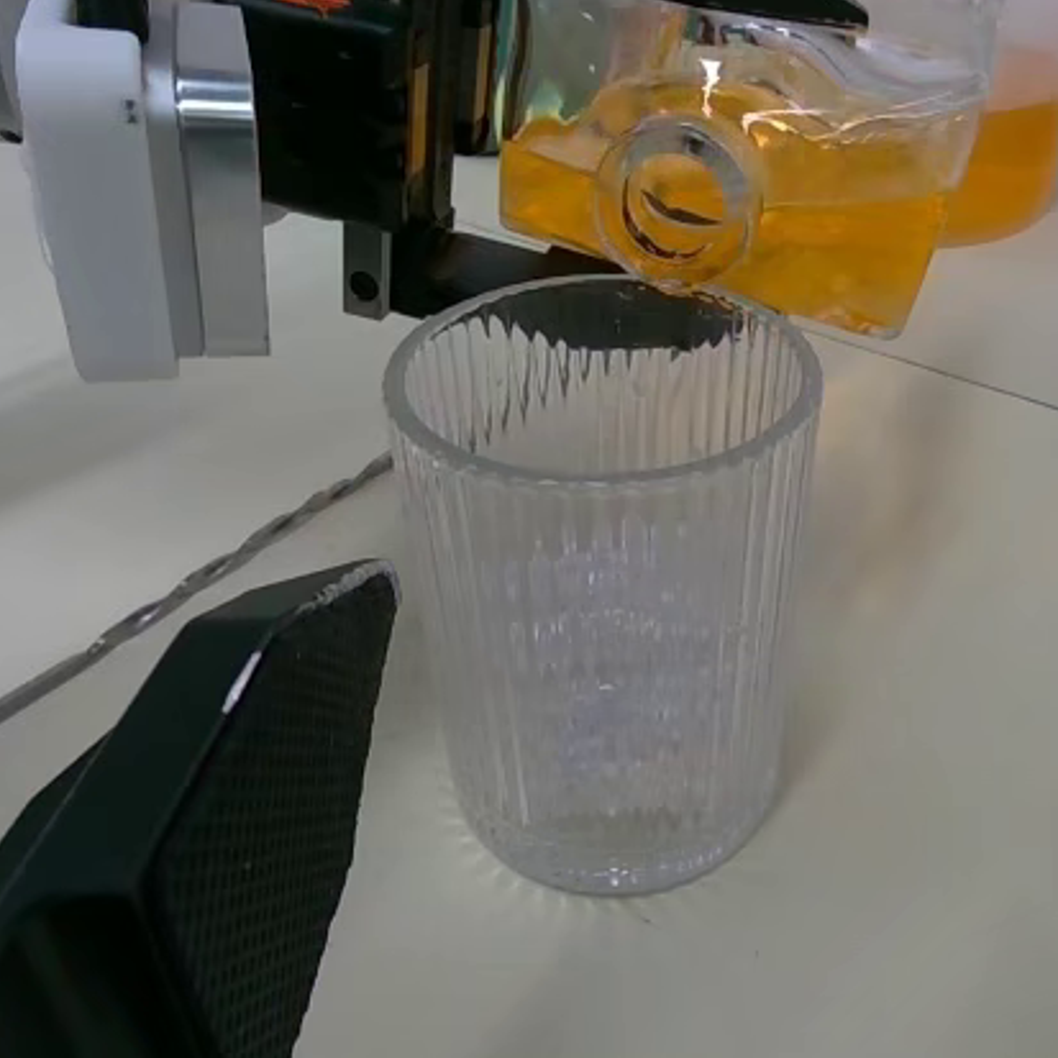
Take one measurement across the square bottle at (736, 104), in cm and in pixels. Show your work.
True span ~ 8.5 cm
Endpoints: (521, 50), (965, 163)
Span in the image = sqrt((965 - 521)**2 + (163 - 50)**2) = 458 px
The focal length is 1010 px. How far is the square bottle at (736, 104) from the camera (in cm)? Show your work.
Depth = focal length * true span / span in the image = 1010 * 8.5 / 458 = 18.7 cm
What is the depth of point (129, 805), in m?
0.060
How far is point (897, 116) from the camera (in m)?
0.179
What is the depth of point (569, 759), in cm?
17.1
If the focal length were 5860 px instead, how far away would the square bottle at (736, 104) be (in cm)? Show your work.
Depth = focal length * true span / span in the image = 5860 * 8.5 / 458 = 108.8 cm
